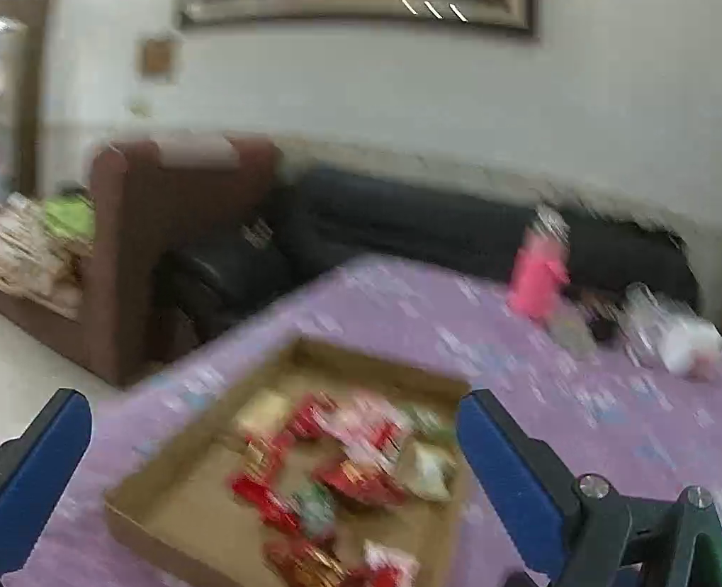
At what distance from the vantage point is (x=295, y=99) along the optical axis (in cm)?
194.0

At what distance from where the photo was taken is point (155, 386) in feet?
1.249

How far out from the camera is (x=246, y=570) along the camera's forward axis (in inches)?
9.02

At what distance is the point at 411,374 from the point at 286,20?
6.577 feet

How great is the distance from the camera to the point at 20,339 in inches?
61.69

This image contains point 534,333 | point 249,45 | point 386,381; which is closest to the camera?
point 386,381

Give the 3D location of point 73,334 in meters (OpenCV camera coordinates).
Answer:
(-1.105, 0.181, 1.428)

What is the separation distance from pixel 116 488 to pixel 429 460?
0.240 m

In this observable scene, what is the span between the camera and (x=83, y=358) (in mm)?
1452

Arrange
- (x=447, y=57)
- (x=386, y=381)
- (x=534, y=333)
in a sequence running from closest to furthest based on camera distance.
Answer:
(x=386, y=381) < (x=534, y=333) < (x=447, y=57)

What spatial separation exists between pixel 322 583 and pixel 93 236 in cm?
137.8

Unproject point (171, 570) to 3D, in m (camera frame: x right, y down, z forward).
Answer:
(-0.104, 0.170, 0.206)

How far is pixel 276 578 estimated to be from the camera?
229 millimetres

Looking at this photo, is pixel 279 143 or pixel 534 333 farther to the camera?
pixel 279 143

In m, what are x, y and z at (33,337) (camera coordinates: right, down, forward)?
(-1.492, 0.235, 1.599)

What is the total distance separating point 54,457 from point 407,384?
1.324 feet

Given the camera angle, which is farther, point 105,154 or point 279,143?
point 279,143

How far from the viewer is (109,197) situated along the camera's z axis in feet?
3.833

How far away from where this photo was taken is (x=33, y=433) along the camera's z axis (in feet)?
0.240

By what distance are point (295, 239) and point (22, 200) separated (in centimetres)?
199.9

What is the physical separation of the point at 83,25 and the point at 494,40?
8.752ft

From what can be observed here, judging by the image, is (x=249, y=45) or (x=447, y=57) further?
(x=249, y=45)

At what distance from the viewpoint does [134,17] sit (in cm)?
203.8
